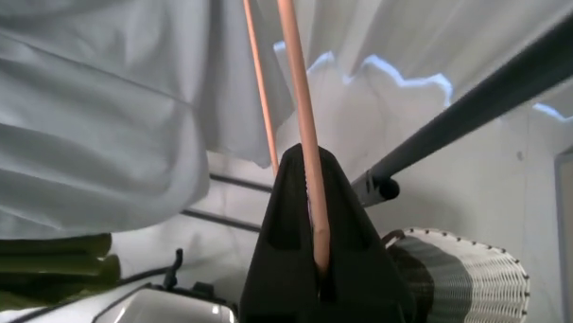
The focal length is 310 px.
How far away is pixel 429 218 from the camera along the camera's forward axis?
108.9 centimetres

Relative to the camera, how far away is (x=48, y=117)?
288 mm

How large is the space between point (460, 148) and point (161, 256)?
1159 mm

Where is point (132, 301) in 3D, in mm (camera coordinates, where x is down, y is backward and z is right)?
(356, -759, -390)

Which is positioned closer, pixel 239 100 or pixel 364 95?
pixel 239 100

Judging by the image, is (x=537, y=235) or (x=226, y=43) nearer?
(x=226, y=43)

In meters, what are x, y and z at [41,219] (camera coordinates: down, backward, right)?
(0.072, -0.369, -0.306)

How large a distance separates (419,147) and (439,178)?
1.01m

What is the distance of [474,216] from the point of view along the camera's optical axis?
109.8cm

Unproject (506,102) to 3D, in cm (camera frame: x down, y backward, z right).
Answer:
(-2.9, -15.2, 10.9)

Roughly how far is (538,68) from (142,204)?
579 mm

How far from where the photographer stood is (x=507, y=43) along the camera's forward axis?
2.832 feet

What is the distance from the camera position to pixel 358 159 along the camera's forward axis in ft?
3.66

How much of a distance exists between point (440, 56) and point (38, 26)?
41.56 inches

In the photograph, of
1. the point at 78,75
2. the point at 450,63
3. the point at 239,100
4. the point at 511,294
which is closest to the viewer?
the point at 78,75

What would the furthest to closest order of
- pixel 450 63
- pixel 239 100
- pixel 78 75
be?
1. pixel 450 63
2. pixel 239 100
3. pixel 78 75

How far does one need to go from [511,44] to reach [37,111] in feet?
3.56

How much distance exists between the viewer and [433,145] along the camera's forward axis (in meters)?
0.22

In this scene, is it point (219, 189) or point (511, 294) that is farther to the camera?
point (219, 189)

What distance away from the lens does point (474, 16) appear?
80.8 cm

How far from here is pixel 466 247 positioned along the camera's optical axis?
2.201 ft

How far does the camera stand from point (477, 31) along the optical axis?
85.6 cm

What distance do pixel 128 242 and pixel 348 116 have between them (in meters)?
0.91
